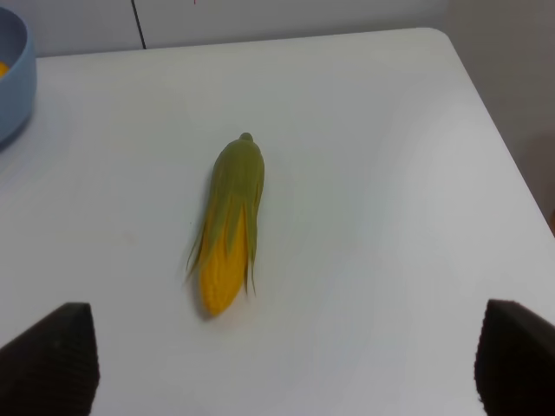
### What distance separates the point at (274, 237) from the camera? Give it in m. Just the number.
0.489

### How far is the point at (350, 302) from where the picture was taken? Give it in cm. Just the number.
44.3

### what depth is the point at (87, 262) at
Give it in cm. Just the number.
47.4

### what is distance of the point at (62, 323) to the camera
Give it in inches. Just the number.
4.0

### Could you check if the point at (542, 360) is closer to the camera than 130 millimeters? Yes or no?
yes

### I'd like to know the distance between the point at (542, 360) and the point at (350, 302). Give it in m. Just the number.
0.350

